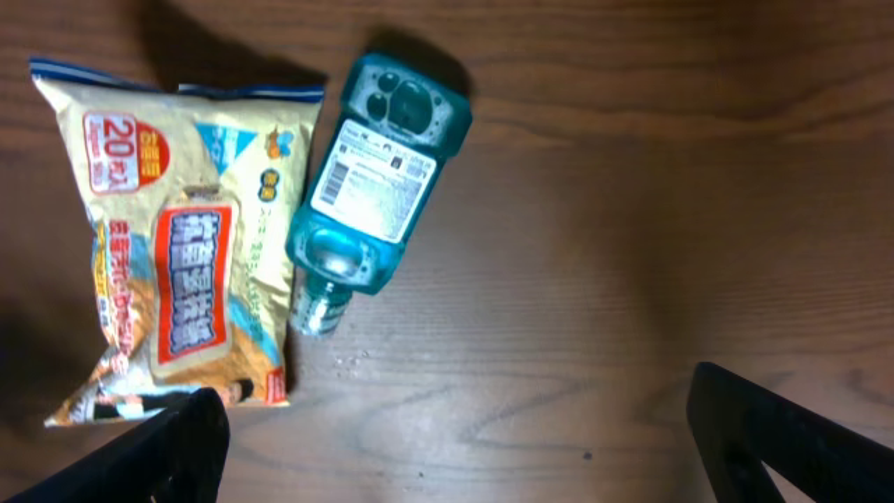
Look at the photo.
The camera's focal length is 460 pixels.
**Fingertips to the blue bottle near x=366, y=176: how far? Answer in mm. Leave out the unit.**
192

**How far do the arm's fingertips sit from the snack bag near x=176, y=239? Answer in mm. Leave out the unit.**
198

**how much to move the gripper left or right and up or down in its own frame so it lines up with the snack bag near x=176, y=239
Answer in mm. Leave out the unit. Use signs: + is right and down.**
-138, 21

